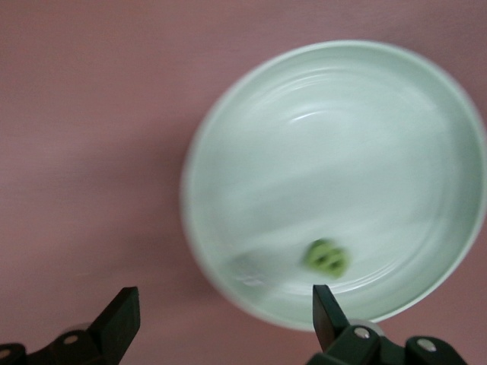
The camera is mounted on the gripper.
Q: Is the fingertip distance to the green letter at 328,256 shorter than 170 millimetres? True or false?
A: True
